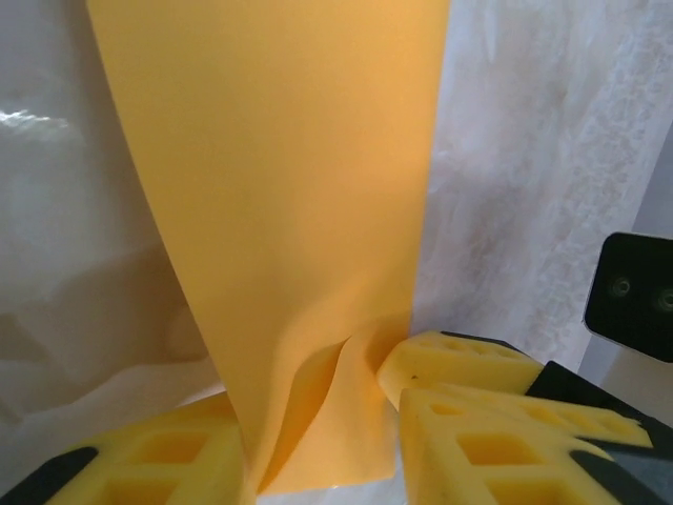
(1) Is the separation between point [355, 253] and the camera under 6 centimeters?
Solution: No
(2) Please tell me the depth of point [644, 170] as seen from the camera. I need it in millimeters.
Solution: About 432 millimeters
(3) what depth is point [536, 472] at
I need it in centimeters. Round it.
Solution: About 6 centimeters
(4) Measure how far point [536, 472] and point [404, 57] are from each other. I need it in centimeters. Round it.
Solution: About 9 centimeters
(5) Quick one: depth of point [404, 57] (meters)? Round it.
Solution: About 0.11 meters
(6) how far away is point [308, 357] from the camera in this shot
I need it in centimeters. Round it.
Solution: About 11 centimeters
